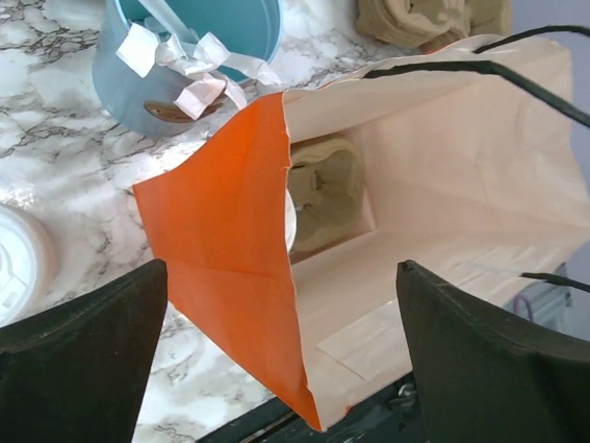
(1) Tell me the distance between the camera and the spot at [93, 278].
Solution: roughly 0.350 m
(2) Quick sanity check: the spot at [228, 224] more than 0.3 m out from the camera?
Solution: nope
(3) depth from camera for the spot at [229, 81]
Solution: roughly 0.206 m
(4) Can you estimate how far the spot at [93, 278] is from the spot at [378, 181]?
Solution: roughly 0.275 m
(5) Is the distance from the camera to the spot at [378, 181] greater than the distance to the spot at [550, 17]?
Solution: nope
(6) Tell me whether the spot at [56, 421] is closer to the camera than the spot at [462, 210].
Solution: yep
